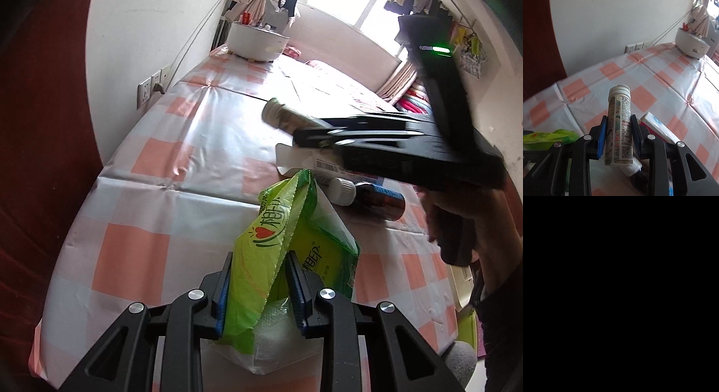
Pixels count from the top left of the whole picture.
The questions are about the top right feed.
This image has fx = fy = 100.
- How wide is the white tube near (619, 126), for grasping purposes in cm?
- 2.6 centimeters
- Farther one, the white tube near (619, 126) or the white pot near (691, 45)?
- The white pot
